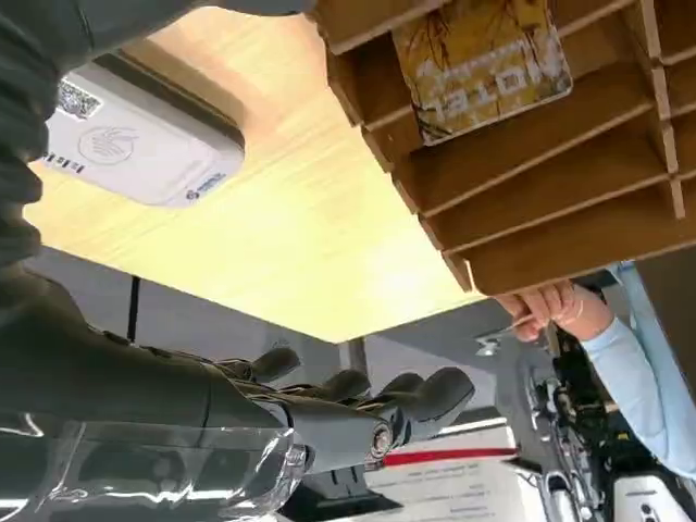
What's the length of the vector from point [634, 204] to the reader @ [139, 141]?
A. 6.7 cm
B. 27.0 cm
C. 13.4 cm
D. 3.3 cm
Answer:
B
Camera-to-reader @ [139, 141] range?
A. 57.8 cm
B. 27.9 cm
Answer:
B
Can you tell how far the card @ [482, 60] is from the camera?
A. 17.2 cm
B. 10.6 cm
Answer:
A
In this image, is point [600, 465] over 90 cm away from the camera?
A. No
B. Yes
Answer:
B
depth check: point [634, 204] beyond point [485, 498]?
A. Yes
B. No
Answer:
B
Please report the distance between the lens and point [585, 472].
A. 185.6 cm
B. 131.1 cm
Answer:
A
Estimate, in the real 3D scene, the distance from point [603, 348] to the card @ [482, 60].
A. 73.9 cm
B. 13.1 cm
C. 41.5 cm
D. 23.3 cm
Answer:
A
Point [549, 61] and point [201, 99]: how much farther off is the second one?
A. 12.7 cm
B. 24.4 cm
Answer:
A
